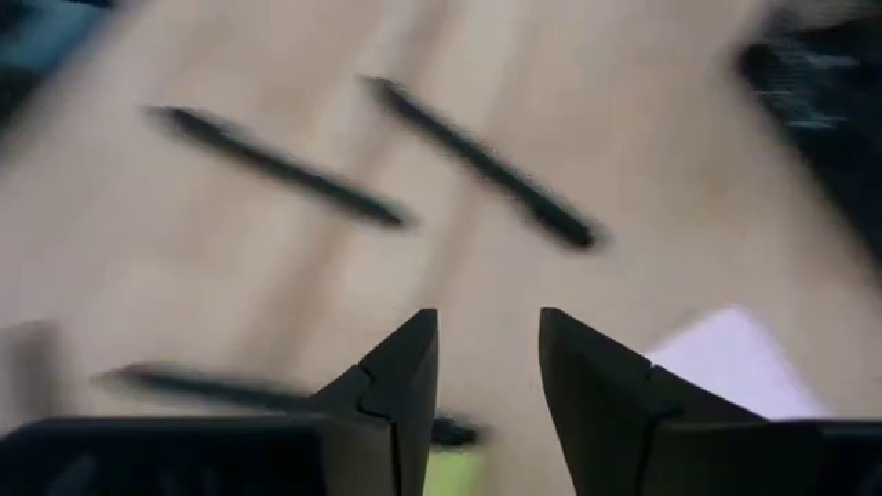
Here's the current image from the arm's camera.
> Seen from my wrist camera, is the black pen at (x=203, y=128) above or below my line, and how far?
35 mm up
> How far is it, along the gripper's heading, from the fingertips to the black pen at (x=203, y=128)?
131 mm
> For alignment with the black pen at (x=203, y=128), is a rightward move of the end effector required?
No
